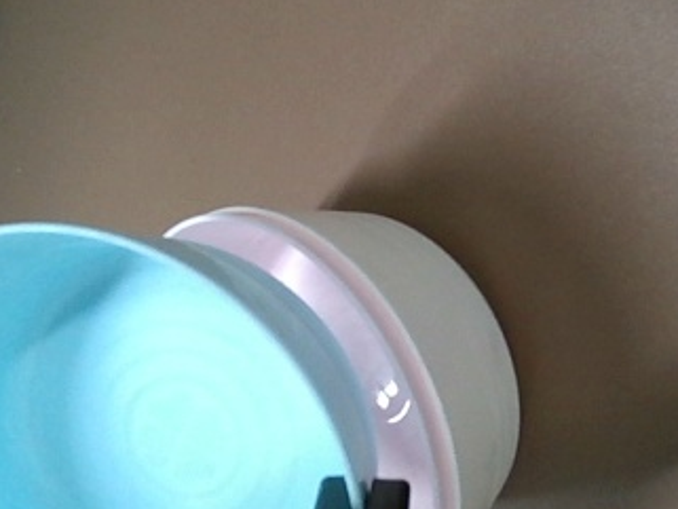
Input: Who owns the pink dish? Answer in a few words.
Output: Can't tell from the photo.
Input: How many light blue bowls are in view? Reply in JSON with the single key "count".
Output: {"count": 1}
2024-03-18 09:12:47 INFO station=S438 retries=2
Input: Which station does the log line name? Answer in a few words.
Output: Station S438
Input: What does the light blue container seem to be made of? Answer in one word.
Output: Plastic
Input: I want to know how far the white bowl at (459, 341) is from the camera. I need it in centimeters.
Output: 19.3 centimeters
